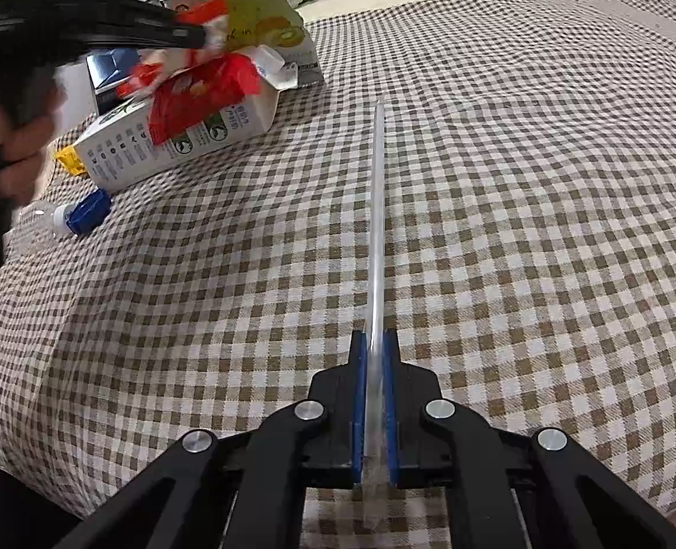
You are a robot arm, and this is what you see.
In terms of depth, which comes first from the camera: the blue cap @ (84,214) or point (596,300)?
point (596,300)

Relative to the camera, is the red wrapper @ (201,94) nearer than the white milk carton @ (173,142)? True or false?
true

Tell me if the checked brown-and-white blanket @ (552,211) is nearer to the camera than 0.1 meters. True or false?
false

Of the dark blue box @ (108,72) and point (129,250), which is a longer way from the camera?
dark blue box @ (108,72)

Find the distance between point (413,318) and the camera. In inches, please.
6.3

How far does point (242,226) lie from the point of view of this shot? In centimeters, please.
22.9

